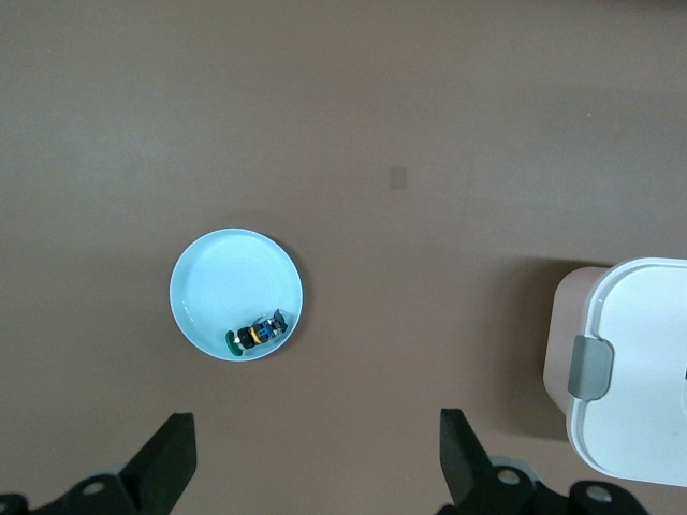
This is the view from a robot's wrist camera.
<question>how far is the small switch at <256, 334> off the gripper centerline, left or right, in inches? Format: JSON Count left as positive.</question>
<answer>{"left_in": 4.4}</answer>
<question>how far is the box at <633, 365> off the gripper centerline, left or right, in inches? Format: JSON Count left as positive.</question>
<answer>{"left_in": -11.9}</answer>
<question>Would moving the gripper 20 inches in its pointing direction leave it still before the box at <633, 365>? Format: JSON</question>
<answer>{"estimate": false}</answer>
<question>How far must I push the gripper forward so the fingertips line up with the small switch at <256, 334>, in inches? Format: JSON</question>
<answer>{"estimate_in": 15.2}</answer>
